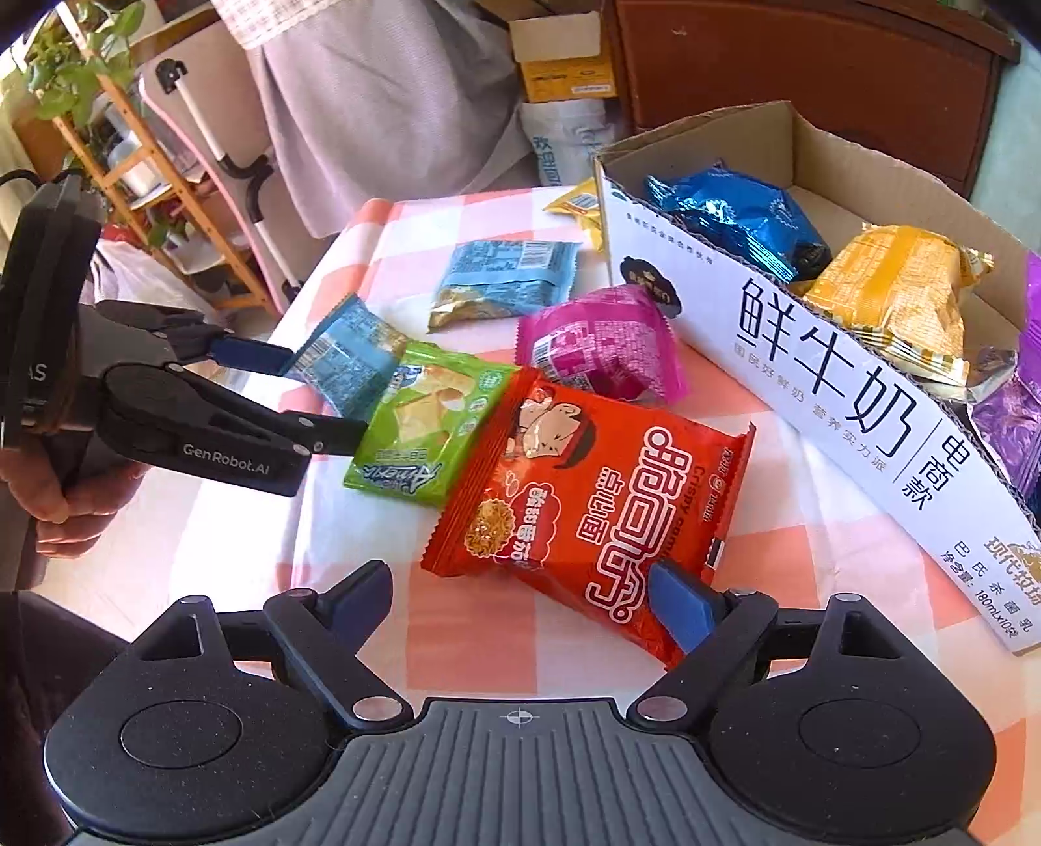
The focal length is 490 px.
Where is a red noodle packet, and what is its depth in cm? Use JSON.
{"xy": [586, 502], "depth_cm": 16.4}
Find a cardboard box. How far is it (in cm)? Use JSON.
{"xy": [846, 404], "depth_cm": 15.0}
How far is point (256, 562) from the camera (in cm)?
22.4
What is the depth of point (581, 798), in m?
0.04
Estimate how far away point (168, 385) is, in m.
0.14
